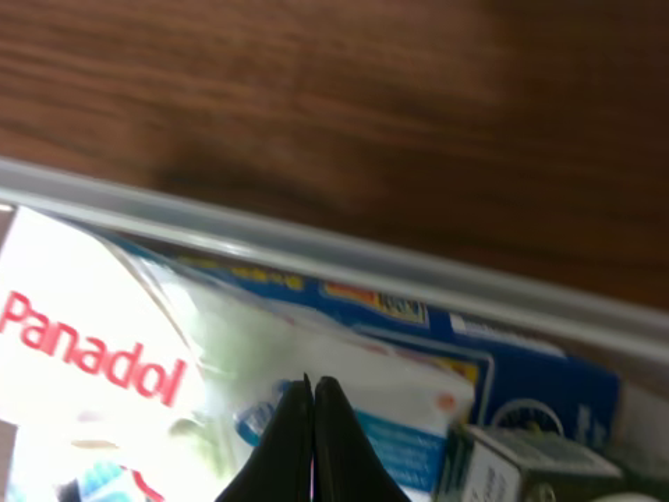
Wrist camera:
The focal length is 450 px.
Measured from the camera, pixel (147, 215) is 16.2 cm away.
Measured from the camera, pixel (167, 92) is 16.2 cm away.
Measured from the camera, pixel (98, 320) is 10.6 cm away.
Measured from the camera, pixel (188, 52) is 16.2 cm away.
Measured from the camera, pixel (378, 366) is 11.5 cm away.
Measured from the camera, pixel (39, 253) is 10.7 cm away.
